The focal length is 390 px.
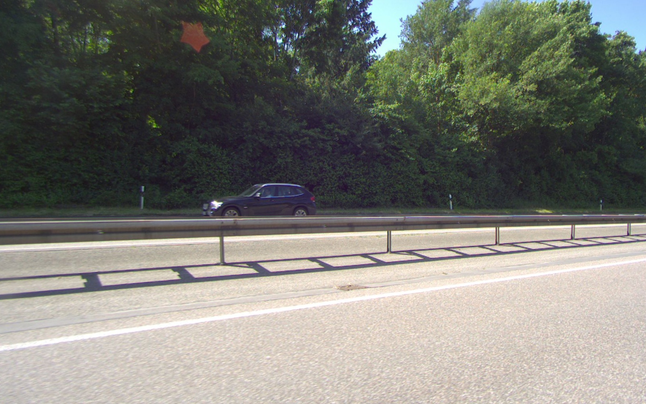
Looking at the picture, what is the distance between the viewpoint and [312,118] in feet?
90.0

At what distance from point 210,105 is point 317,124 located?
739cm

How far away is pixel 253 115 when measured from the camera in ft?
79.1

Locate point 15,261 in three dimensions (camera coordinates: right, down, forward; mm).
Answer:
(-5116, 945, 6643)

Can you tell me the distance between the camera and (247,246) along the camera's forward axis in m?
8.78

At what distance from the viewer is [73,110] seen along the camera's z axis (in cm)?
1907

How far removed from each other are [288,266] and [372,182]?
20.3m

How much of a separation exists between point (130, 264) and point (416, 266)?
542 cm

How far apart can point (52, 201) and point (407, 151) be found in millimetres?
21746

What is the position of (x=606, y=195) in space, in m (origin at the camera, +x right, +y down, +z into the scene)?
(33.12, -0.70, 44.57)

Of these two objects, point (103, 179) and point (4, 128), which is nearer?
point (4, 128)

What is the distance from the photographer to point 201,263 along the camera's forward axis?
7.25m

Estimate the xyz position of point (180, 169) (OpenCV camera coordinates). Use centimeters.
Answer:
(-795, -174, 2206)

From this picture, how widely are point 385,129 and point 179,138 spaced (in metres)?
15.0

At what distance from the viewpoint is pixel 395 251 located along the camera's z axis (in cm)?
928

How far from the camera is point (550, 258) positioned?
9.56 metres

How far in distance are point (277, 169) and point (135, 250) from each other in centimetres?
1718

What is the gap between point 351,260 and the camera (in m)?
8.23

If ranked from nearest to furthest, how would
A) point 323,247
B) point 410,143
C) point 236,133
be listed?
point 323,247
point 236,133
point 410,143

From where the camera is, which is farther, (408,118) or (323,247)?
(408,118)

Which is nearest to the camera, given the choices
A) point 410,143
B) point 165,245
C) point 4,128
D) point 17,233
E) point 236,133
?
point 17,233

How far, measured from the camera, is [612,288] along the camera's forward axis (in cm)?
649
